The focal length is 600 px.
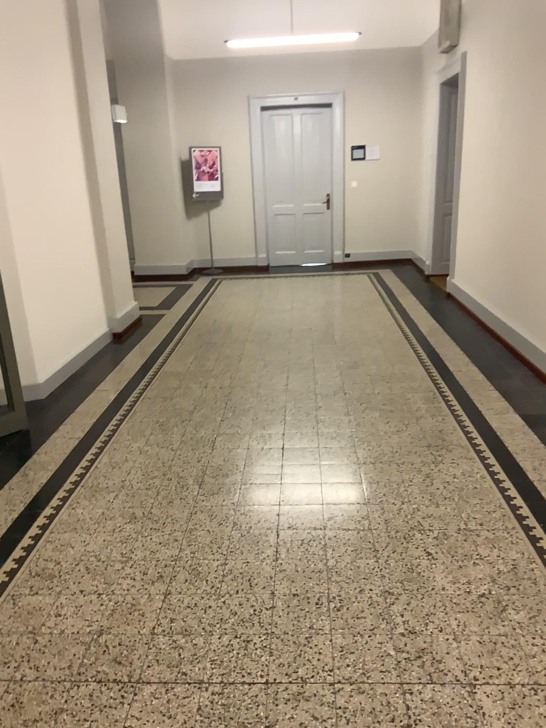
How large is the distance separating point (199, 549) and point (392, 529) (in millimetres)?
817

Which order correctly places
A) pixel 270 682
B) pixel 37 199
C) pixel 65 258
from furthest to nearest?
1. pixel 65 258
2. pixel 37 199
3. pixel 270 682

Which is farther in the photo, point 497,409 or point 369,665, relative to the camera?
point 497,409

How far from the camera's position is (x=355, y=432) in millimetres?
3500

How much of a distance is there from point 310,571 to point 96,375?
2.88 metres

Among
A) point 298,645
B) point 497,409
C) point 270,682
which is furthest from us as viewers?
point 497,409

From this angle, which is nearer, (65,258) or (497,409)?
(497,409)

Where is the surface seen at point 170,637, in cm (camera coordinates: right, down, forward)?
(-34, 94, 201)

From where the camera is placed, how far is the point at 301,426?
11.8 feet

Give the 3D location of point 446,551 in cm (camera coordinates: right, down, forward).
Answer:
(69, 78, 239)

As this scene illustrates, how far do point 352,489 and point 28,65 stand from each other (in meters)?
3.56

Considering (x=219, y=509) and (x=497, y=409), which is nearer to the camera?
(x=219, y=509)

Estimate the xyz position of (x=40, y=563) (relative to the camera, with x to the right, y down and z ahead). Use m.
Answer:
(-0.93, 0.83, 2.43)

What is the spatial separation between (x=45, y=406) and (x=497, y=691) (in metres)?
3.26

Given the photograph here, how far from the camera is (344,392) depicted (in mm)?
4105

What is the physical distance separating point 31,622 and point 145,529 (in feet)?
2.08

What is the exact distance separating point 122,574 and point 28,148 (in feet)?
10.2

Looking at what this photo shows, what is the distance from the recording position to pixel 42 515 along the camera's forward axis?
2773mm

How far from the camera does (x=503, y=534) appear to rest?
8.12 feet

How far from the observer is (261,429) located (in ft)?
11.8

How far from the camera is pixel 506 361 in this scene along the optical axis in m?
4.58

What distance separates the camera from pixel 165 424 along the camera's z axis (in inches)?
146

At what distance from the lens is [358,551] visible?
7.95 feet
